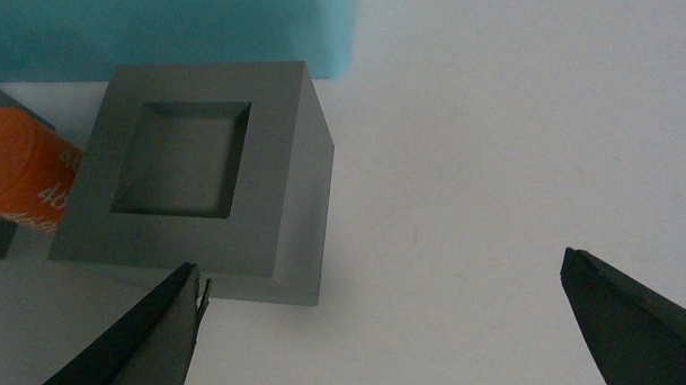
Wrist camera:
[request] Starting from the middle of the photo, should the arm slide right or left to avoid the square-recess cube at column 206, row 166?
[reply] right
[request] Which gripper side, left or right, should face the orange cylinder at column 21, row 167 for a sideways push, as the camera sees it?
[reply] left
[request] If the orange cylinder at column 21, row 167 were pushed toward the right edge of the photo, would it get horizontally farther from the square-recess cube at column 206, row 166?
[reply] no
